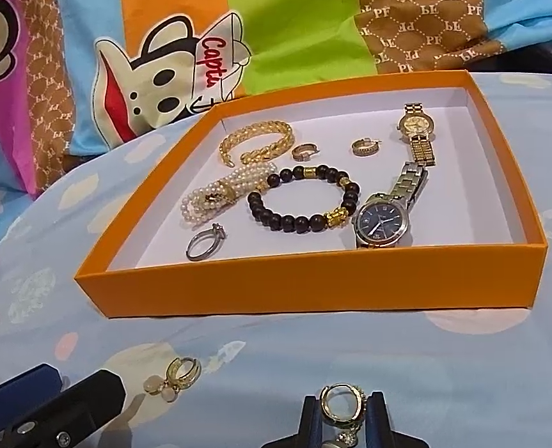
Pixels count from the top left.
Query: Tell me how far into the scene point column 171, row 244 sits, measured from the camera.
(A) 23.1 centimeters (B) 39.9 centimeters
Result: (A)
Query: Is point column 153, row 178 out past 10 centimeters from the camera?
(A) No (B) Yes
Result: (B)
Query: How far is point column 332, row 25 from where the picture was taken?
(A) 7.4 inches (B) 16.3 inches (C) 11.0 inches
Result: (B)
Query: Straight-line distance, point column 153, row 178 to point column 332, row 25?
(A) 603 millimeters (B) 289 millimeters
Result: (B)
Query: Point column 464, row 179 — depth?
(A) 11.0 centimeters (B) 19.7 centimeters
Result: (B)
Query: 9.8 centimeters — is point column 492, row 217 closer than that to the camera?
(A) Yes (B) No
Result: (B)
